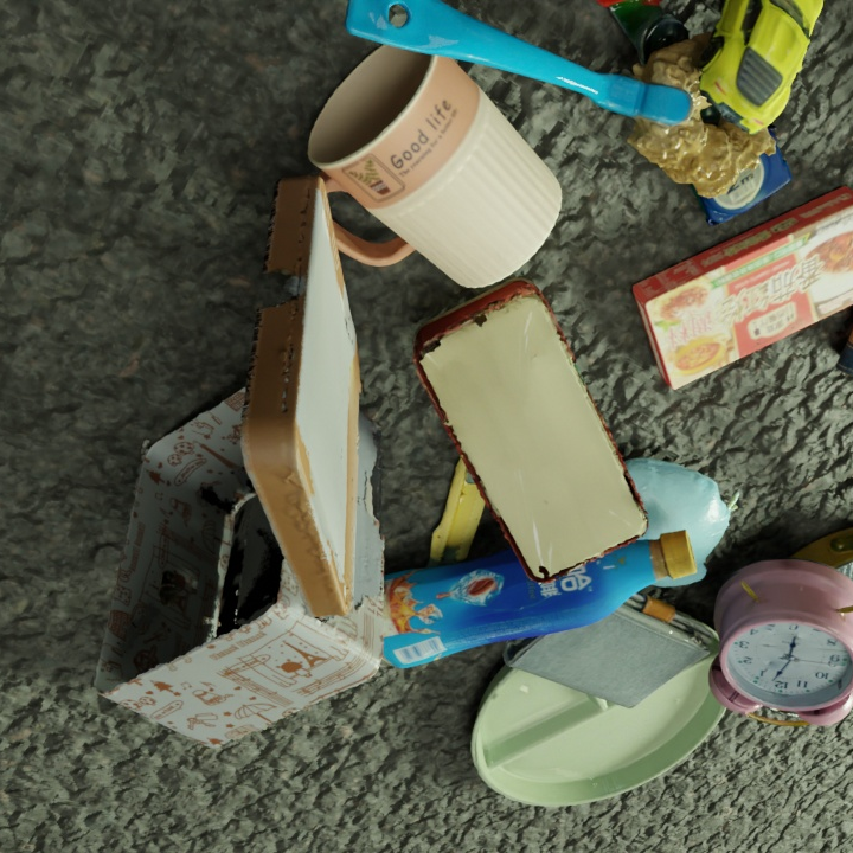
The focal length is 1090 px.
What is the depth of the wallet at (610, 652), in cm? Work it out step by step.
Edge pixels: (503, 660), (717, 636)
Physical size ≈ 16.0 cm
Apparent size = √((717 - 503)² + (660 - 636)²) = 215 px
Depth = focal length × physical size / apparent size = 1090 × 16.0 / 215 = 81.1 cm
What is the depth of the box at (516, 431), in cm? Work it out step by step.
Edge pixels: (464, 303), (593, 560)
Physical size ≈ 17.0 cm
Apparent size = √((593 - 464)² + (560 - 303)²) = 288 px
Depth = focal length × physical size / apparent size = 1090 × 17.0 / 288 = 64.3 cm
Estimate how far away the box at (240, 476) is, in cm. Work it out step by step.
Edge pixels: (319, 180), (200, 743)
Physical size ≈ 29.2 cm
Apparent size = √((319 - 200)² + (743 - 180)²) = 575 px
Depth = focal length × physical size / apparent size = 1090 × 29.2 / 575 = 55.4 cm
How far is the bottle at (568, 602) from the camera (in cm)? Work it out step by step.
Edge pixels: (384, 640), (696, 566)
Physical size ≈ 21.4 cm
Apparent size = √((696 - 384)² + (640 - 566)²) = 321 px
Depth = focal length × physical size / apparent size = 1090 × 21.4 / 321 = 72.7 cm
